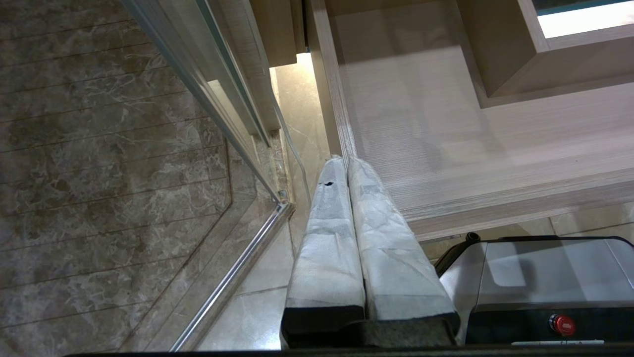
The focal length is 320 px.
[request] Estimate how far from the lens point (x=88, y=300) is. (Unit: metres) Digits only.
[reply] 0.661
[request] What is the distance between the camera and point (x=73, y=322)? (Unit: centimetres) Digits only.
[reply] 65.1
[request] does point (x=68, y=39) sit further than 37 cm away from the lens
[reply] yes
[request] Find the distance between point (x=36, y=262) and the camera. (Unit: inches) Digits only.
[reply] 27.1
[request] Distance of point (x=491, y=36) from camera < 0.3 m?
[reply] no
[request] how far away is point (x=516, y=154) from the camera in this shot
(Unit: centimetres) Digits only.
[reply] 48.3
